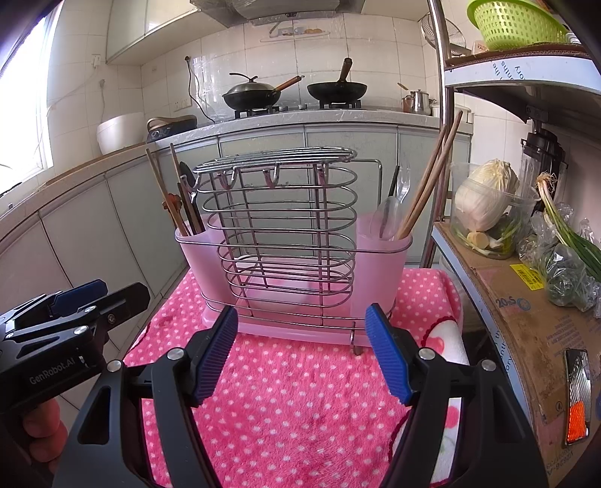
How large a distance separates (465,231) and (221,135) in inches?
39.38

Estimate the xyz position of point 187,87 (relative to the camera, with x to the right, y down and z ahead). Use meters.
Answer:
(-0.829, -1.174, 1.239)

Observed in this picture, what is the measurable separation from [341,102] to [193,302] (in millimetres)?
1130

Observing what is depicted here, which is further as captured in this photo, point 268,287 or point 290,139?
point 290,139

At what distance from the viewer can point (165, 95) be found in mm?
1267

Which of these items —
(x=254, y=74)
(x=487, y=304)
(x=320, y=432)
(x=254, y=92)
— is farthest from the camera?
(x=254, y=74)

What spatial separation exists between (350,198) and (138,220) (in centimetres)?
100.3

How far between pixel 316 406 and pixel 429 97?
164.7 cm

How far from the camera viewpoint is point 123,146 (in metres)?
0.940

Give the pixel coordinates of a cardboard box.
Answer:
[526,318]

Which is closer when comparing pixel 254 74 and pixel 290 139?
pixel 290 139

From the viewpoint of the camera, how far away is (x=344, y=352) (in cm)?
28.3

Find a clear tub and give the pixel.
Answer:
[485, 202]

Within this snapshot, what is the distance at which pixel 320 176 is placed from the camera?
0.515ft

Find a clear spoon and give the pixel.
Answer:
[386,216]

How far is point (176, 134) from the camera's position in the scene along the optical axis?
974 millimetres

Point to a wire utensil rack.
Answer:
(277,225)

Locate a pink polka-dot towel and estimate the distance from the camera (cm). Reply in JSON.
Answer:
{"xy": [301, 405], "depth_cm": 22.2}

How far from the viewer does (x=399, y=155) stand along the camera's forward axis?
886mm

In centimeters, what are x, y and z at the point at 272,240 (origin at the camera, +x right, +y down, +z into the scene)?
(-14.3, -3.9, 117.5)

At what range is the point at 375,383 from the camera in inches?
9.34

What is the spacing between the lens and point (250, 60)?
1.138 m
